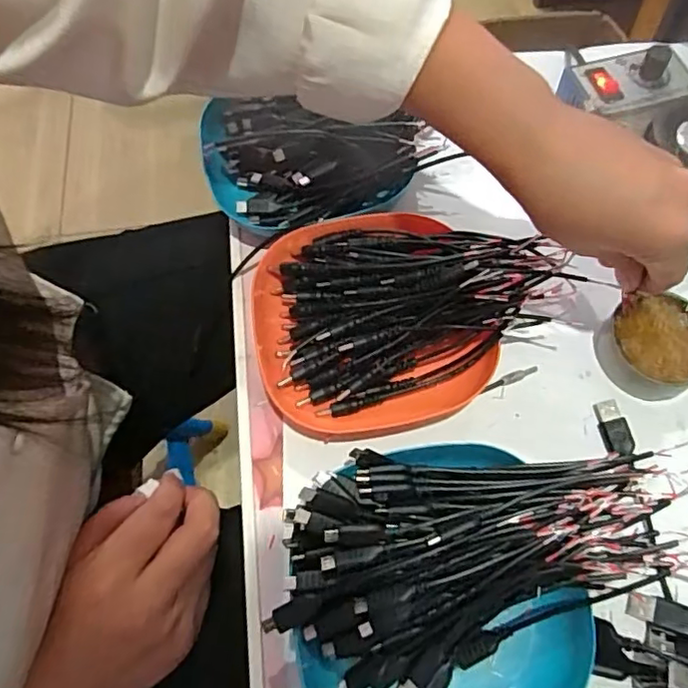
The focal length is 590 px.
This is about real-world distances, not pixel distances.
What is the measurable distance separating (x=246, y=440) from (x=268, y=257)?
0.368 feet

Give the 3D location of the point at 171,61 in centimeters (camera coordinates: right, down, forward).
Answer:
(-8.3, -13.8, 29.5)

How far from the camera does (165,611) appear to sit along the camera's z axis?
32.4 cm

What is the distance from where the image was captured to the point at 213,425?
867 mm

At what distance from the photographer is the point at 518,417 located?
35.4 centimetres

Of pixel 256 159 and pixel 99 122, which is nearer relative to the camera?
pixel 256 159

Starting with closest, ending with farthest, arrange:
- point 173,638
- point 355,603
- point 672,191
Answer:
point 672,191 → point 355,603 → point 173,638

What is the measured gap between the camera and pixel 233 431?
88.2 centimetres

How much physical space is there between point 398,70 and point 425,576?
0.24m

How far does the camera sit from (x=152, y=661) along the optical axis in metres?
0.33

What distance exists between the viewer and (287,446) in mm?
354

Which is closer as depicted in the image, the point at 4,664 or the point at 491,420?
the point at 4,664

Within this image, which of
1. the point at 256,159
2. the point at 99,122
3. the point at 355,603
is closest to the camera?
the point at 355,603

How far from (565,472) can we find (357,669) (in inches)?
5.56

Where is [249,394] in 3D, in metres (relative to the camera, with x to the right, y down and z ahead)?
(-0.055, 0.030, 0.370)

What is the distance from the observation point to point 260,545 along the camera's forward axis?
0.34 metres

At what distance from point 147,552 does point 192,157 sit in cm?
93.6

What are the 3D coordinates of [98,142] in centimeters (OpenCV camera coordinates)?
(-43.5, -36.4, 110.5)

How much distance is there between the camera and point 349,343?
13.87 inches

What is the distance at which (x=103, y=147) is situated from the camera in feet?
3.65

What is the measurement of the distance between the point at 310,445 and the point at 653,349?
21.6 cm

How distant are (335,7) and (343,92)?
0.130 ft

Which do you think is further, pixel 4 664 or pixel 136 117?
pixel 136 117
